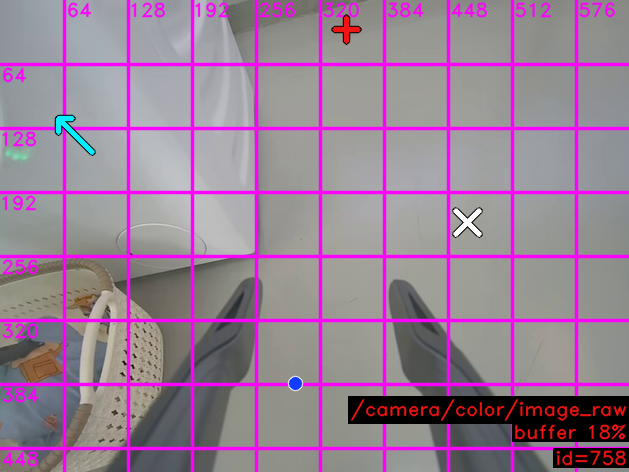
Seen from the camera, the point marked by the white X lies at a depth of 44 cm.
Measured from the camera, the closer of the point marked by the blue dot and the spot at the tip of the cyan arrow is the spot at the tip of the cyan arrow.
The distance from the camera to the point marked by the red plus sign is 76 cm.
